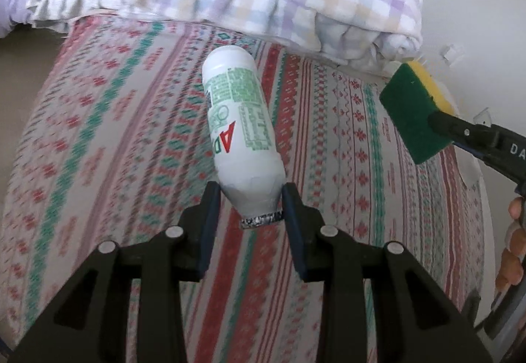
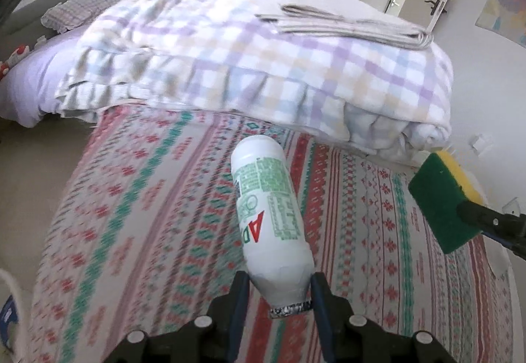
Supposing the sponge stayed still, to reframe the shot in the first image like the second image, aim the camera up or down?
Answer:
Up
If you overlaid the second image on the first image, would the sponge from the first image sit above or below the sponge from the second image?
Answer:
Above
